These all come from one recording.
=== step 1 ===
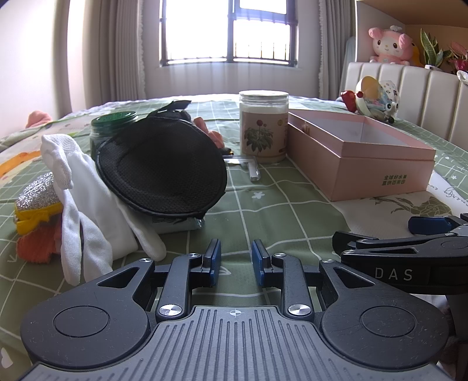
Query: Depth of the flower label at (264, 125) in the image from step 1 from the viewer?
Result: 28.8 centimeters
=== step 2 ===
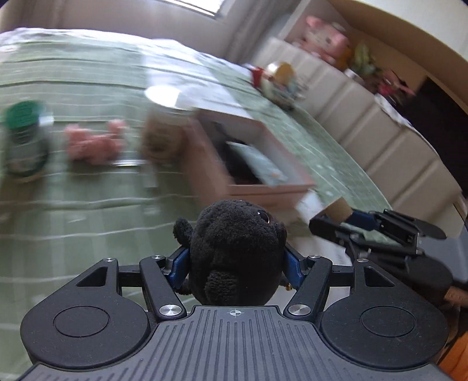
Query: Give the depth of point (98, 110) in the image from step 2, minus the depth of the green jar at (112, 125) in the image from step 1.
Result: 10.5 centimeters
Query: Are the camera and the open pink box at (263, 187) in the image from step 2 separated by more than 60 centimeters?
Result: nope
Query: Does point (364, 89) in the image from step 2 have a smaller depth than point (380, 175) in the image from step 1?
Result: nope
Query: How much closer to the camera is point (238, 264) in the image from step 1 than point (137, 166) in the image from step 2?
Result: 14.7 centimeters
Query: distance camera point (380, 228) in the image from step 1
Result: 17.9 centimeters
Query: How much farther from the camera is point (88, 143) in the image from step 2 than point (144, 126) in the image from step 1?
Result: 3.3 centimeters
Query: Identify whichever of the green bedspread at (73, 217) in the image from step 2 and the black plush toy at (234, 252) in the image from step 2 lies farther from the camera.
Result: the green bedspread
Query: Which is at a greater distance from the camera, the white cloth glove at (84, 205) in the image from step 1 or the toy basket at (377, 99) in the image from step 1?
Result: the toy basket
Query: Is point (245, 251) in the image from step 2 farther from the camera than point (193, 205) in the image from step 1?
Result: nope
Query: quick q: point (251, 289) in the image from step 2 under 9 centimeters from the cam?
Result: nope
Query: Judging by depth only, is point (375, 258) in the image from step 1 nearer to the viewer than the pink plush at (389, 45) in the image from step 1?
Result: yep
